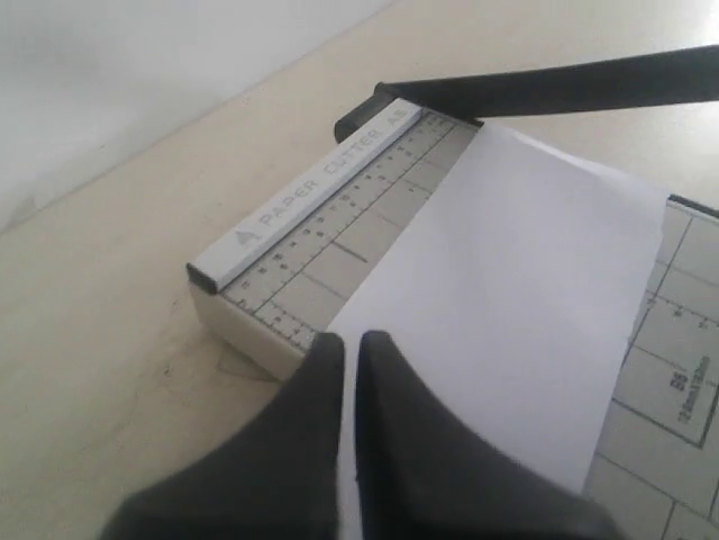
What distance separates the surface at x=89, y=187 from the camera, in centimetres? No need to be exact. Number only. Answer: 35
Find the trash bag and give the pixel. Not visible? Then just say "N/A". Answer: N/A
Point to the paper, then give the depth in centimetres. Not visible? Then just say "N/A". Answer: x=517, y=326, 23 centimetres
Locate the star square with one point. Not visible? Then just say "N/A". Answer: N/A
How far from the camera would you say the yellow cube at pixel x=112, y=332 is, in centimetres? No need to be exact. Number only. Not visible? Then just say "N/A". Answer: N/A
